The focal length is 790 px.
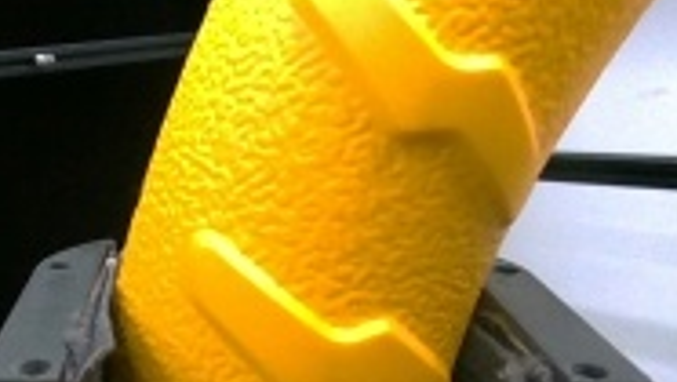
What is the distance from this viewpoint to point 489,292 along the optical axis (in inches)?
3.67

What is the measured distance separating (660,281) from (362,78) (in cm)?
174.8

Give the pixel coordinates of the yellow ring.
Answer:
(329,263)

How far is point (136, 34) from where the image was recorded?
1.384 meters

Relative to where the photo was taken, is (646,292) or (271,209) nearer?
(271,209)

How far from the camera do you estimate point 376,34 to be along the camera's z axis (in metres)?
0.073

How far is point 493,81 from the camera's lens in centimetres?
7.4

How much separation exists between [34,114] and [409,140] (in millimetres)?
1271

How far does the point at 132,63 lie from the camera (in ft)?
4.308

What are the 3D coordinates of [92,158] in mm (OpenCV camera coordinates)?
(-423, -58, 1326)

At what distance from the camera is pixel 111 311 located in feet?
0.285

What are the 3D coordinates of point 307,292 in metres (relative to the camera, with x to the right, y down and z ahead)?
(-0.003, 0.010, 0.076)

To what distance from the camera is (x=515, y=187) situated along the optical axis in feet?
0.265

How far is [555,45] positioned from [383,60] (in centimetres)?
1.6

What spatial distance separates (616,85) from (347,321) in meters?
1.647

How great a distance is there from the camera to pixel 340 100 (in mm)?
74

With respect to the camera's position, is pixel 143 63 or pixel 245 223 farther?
pixel 143 63

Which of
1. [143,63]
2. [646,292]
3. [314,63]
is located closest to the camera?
[314,63]
